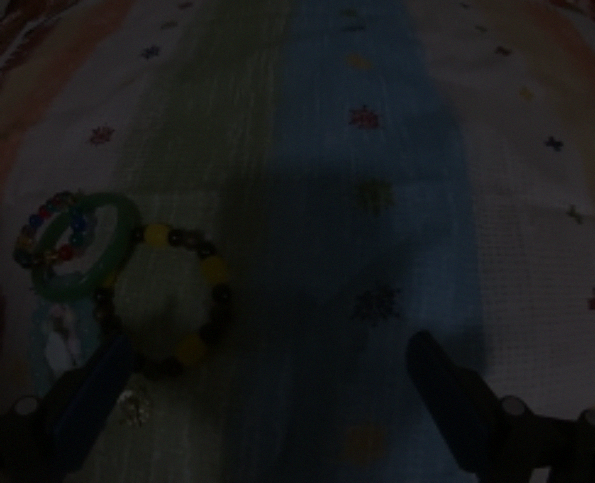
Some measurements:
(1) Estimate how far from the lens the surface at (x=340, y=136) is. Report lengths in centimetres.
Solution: 19.4
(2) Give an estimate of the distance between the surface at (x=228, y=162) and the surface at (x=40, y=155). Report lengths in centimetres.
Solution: 17.3
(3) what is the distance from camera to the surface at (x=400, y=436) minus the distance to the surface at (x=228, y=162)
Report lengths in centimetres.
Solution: -7.3
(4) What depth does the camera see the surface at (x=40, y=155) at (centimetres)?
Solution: 21.2
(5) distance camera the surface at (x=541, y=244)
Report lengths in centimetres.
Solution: 15.5
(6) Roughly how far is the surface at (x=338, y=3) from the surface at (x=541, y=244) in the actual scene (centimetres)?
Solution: 29.7
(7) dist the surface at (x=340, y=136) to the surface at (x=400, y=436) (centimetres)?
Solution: 16.2
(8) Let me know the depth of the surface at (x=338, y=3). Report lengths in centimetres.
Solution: 28.8
